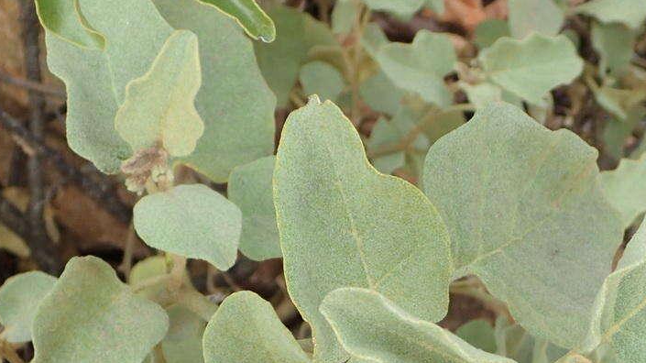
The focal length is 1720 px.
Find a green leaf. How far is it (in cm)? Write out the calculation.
Pixel: (351, 225)
Edge pixels: (291, 115), (420, 317)
Span in pixels = √((420 - 291)² + (317 - 115)²) = 240 px
Actual span ≈ 4.7 cm
Depth = focal length × actual span / span in pixels = 1720 × 4.7 / 240 = 33.7 cm
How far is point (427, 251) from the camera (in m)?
0.341
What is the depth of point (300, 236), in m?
0.332
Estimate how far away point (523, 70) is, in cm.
49.8
